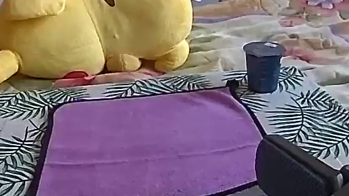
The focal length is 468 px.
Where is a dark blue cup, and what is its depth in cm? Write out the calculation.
Pixel: (263, 68)
Opposite edges: (263, 42), (267, 92)
Size in the image = sqrt((267 - 263)**2 + (92 - 42)**2) = 50 px
Physical size ~ 7.7 cm
Depth = focal length * physical size / size in the image = 468 * 7.7 / 50 = 72.1 cm
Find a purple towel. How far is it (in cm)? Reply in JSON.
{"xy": [149, 149], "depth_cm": 55.1}
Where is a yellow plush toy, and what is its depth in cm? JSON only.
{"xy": [99, 30], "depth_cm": 85.0}
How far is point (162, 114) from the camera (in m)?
0.637
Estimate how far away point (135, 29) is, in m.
0.849
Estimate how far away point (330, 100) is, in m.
0.632
